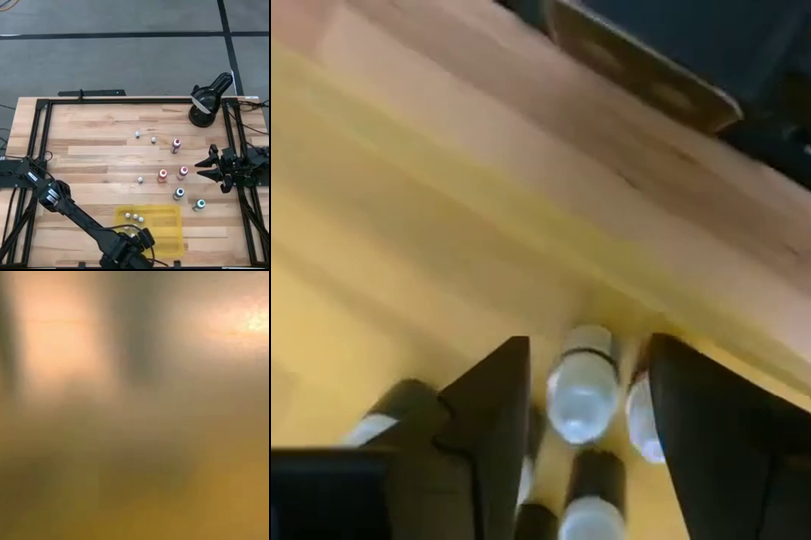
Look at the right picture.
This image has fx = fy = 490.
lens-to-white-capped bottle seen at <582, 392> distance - 115 mm.
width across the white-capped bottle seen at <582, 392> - 18 mm.
